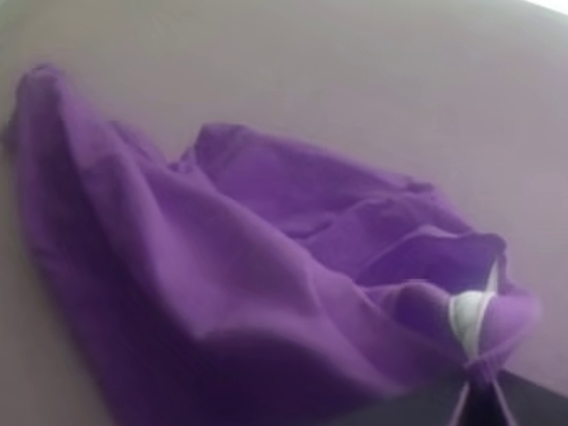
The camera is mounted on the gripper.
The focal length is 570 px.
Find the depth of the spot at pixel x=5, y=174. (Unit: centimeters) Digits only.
57.3
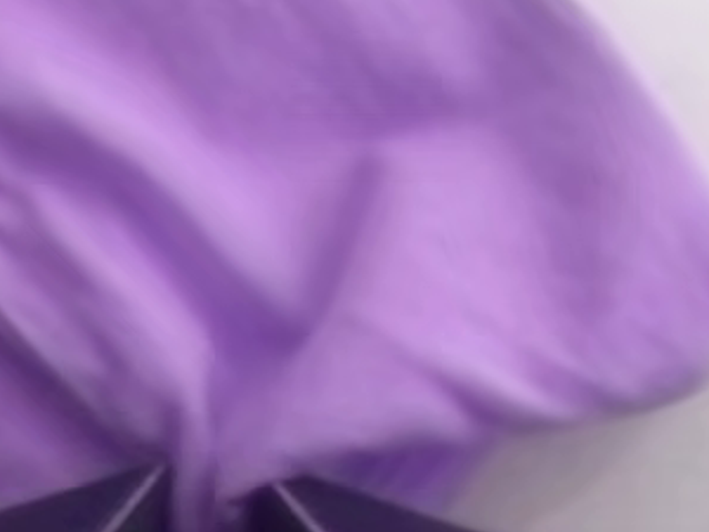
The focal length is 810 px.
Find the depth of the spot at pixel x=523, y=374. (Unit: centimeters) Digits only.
11.8
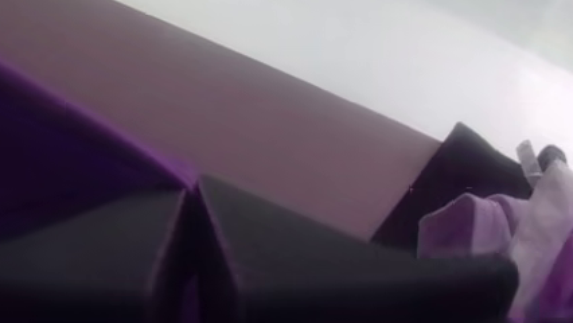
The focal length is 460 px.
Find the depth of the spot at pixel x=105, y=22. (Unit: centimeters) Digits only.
44.8
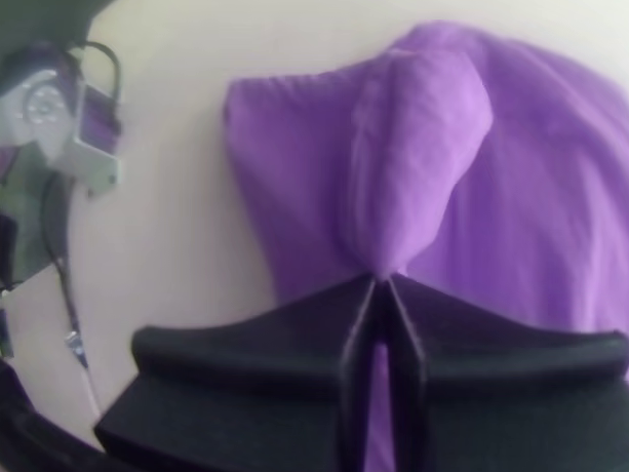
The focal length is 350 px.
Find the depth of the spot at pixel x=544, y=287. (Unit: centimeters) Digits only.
13.8
